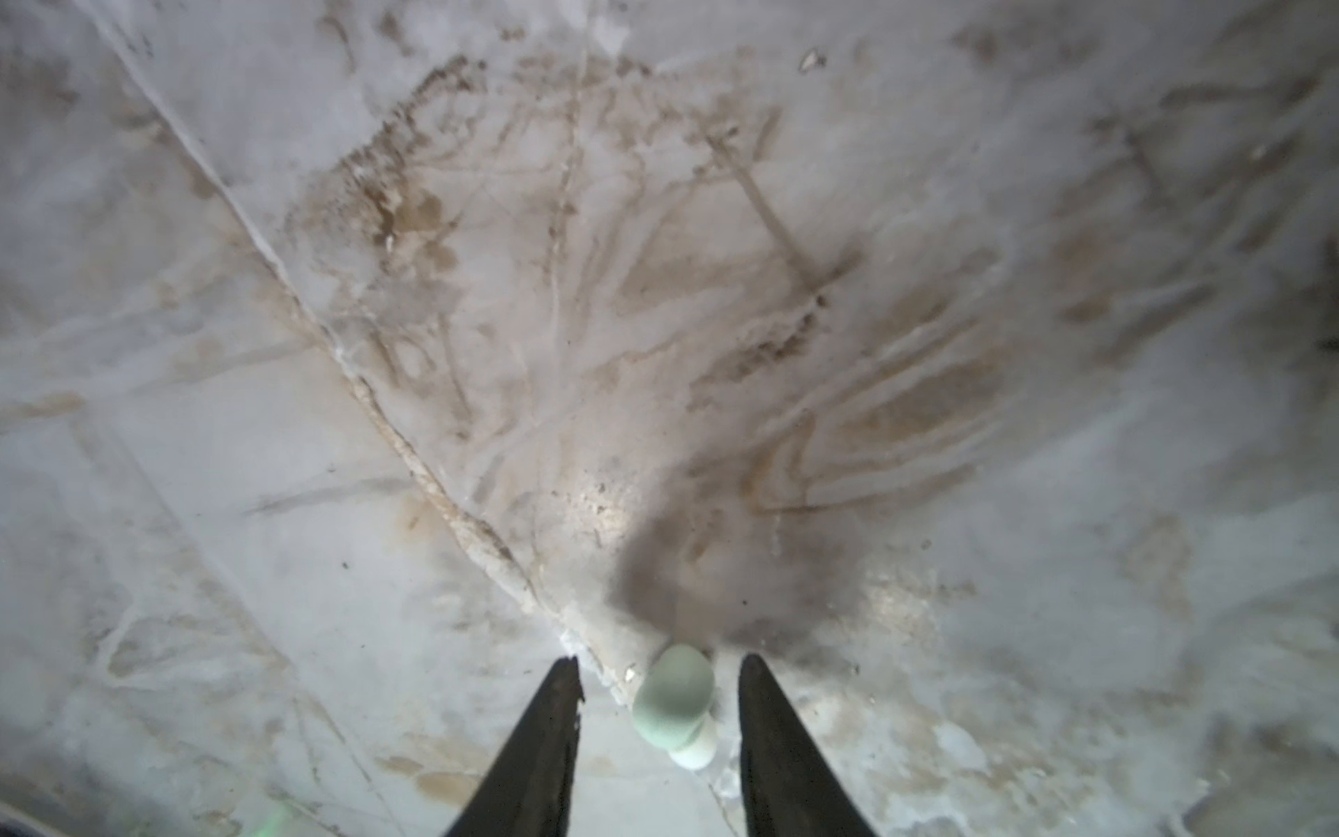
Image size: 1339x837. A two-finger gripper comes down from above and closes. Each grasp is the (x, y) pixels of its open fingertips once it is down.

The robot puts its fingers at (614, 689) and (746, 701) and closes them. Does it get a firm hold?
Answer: Yes

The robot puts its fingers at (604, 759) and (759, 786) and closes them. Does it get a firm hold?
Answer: No

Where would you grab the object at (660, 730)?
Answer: [[599, 687], [760, 711]]

